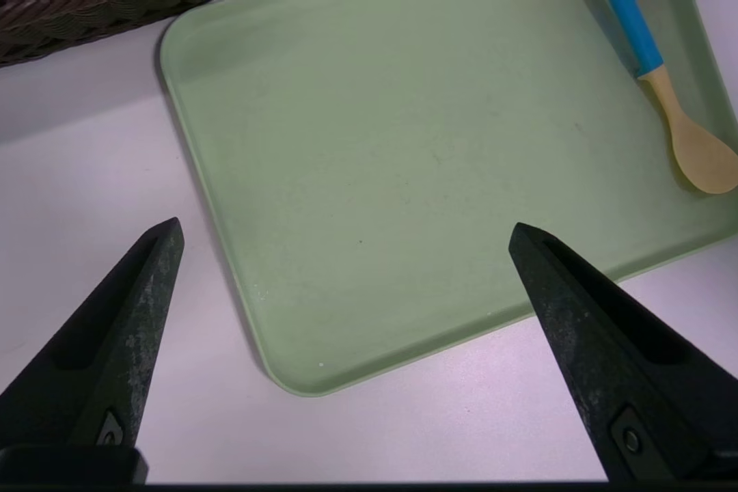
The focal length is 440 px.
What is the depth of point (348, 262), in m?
0.303
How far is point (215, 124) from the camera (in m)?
0.299
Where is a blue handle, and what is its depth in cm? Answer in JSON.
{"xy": [629, 21], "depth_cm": 31.2}
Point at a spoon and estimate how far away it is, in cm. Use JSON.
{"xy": [708, 161], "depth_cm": 32.1}
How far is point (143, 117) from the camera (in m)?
0.297
